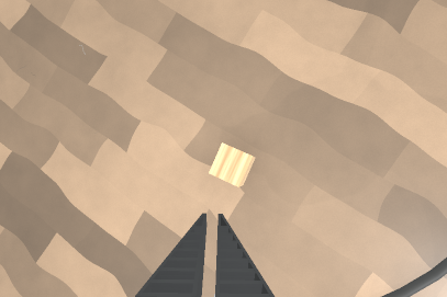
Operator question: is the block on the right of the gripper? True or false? true
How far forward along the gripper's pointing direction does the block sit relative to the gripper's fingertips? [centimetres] ~3.9 centimeters
